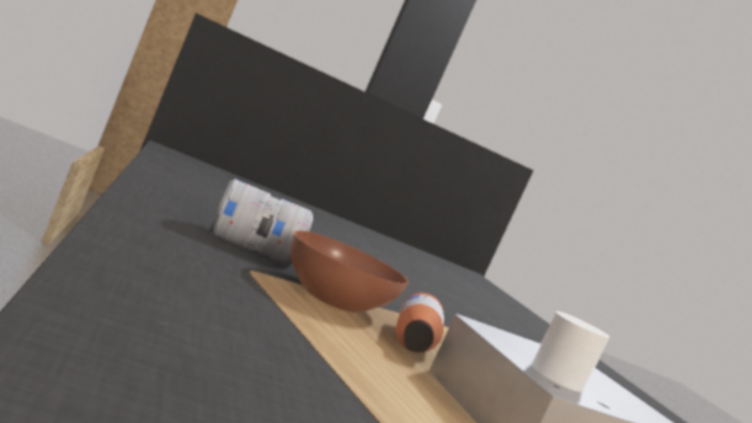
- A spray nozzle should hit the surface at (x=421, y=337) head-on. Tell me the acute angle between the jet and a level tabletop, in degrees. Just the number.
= 0
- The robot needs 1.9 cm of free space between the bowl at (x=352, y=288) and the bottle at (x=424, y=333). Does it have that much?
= No
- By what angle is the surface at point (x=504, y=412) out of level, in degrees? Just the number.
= 90
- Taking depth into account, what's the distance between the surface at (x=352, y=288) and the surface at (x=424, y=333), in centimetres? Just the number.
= 9.0
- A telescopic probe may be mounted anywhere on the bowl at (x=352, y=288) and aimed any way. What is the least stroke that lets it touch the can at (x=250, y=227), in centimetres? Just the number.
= 0.6
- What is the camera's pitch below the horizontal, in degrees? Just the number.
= 5
